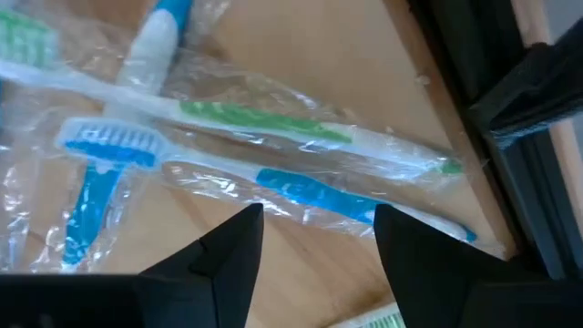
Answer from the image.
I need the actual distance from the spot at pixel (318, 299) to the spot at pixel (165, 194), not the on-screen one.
About 9.7 cm, straight-line.
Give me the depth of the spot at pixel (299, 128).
Its depth is about 11.3 cm.
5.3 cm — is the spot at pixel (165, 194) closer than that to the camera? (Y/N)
N
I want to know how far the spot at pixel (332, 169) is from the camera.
That's 12.9 cm.
